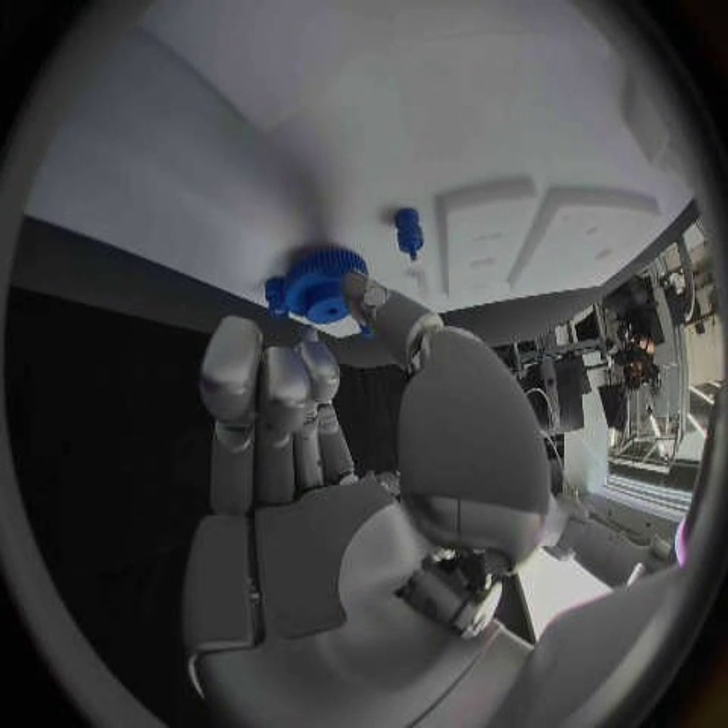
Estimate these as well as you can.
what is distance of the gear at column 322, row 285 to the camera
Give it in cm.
13.0 centimetres

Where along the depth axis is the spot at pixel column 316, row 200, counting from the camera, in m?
0.086 metres

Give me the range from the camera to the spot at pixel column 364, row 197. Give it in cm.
8.7 centimetres

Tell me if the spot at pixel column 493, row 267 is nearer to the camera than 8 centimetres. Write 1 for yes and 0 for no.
0

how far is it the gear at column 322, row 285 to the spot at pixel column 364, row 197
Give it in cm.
5.5 centimetres

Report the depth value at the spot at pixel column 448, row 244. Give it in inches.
4.4 inches

